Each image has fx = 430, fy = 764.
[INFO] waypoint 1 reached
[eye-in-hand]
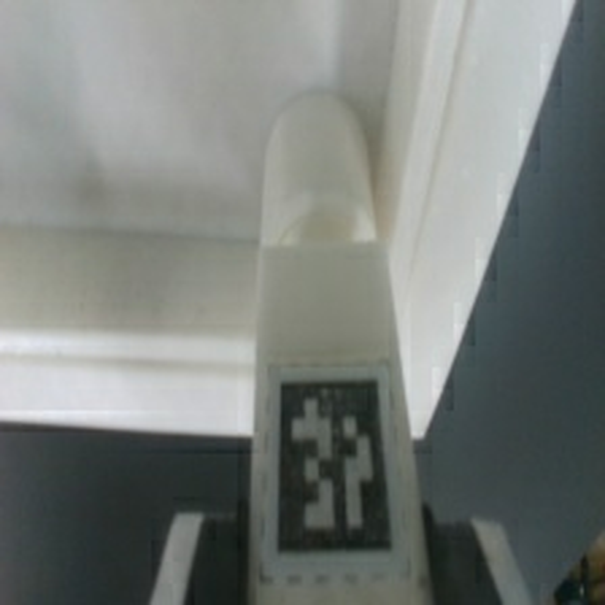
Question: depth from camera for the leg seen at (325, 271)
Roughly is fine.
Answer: ~85 mm.

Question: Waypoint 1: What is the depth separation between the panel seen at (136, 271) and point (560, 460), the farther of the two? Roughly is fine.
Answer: ~90 mm.

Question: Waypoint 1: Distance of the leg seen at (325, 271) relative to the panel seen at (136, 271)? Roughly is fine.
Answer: ~77 mm.

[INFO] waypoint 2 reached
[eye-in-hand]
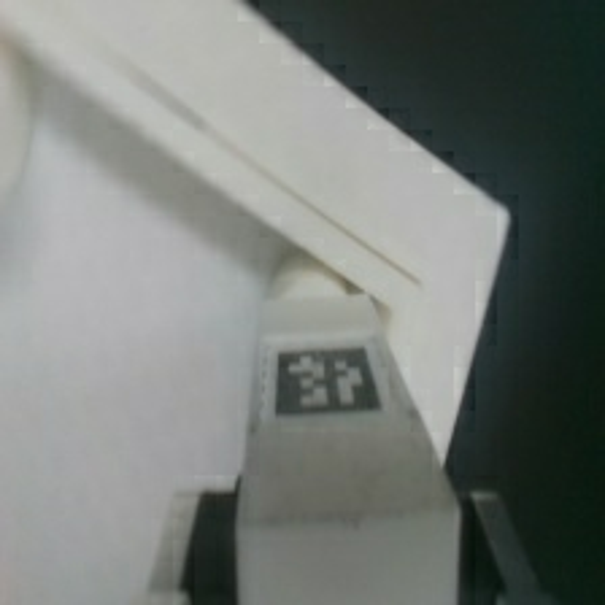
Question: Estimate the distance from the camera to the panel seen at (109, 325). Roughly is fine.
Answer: ~148 mm.

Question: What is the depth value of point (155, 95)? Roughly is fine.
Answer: ~115 mm.

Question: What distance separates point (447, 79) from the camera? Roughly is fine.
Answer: ~147 mm.

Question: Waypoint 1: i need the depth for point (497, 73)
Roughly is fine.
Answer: ~95 mm.

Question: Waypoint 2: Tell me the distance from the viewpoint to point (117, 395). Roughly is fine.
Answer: ~151 mm.

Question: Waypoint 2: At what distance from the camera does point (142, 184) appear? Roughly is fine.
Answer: ~143 mm.

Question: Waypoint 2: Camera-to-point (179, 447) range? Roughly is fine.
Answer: ~155 mm.

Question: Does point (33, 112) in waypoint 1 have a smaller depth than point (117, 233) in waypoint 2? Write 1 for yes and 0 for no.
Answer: 1

